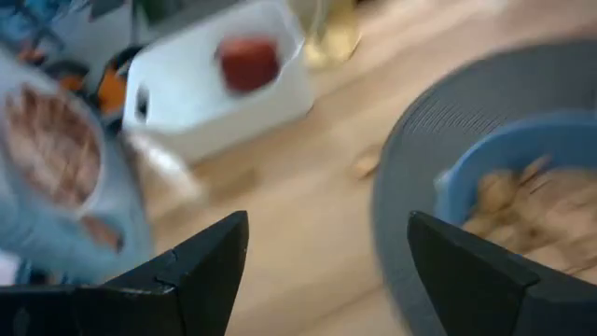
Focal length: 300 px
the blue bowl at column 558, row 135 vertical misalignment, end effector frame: 1.1 cm up
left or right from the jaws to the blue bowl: right
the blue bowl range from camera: 19.1 cm
